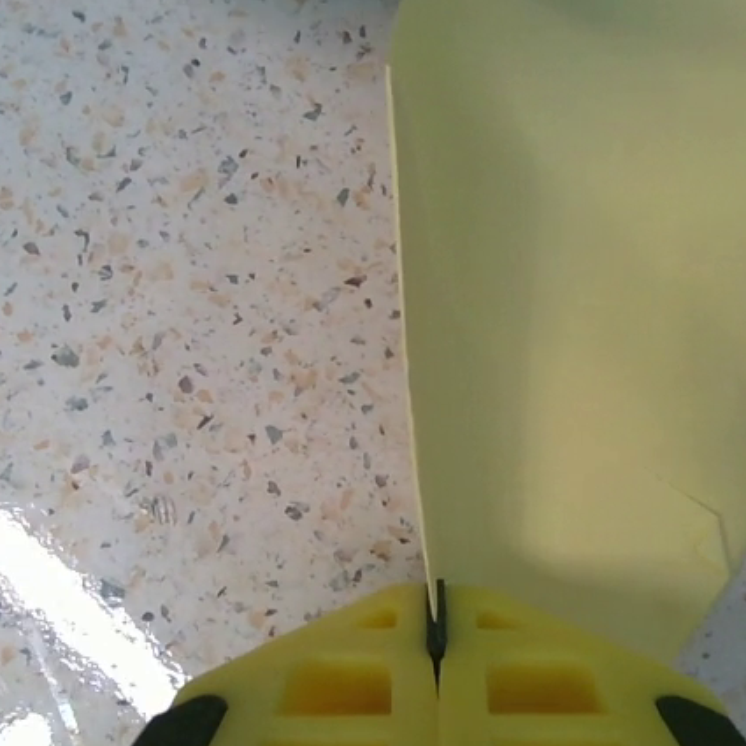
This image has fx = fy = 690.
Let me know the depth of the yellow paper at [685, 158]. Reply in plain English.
The yellow paper at [685, 158] appears at a camera distance of 0.11 meters.
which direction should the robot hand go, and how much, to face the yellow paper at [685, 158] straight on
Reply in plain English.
Depth aside, aligning with the yellow paper at [685, 158] needs a move of 0.04 meters to the right and 0.05 meters up.
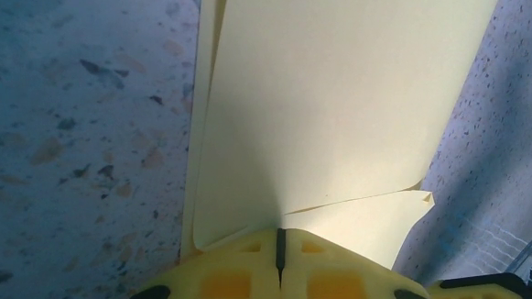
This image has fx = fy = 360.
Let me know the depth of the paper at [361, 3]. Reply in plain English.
The paper at [361, 3] appears at a camera distance of 0.08 meters.
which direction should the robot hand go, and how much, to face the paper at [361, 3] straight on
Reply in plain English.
Depth aside, aligning with the paper at [361, 3] needs a move of 0.02 meters to the right and 0.06 meters up.
